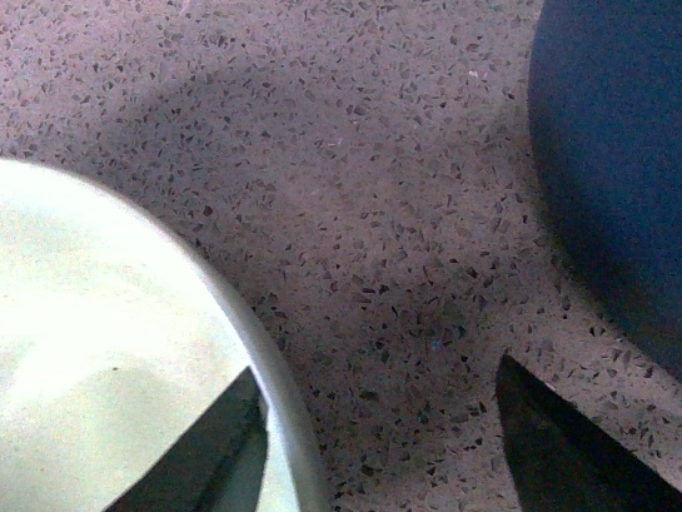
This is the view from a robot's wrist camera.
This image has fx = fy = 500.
Input: Which has the larger distance to the camera, the dark navy pot @ [643, 174] or point [207, 31]?
Output: point [207, 31]
Input: Give me the depth of point [104, 74].
Output: roughly 13.6 centimetres
Input: Looking at this photo, what's the depth of point [676, 308]?
Output: roughly 7.1 centimetres
Input: Is point [417, 180] at less than 20 centimetres from the camera?
Output: yes
Input: How long would a straight line from the dark navy pot @ [643, 174] to point [417, 180] be?
Output: roughly 5.9 centimetres
Input: How far into the scene is point [134, 128], counting from the camera?
Output: roughly 13.2 centimetres
Input: Point [123, 306] — depth?
Output: roughly 12.0 centimetres
Input: How far off is point [104, 74] from point [134, 128]?
Output: roughly 2.0 centimetres
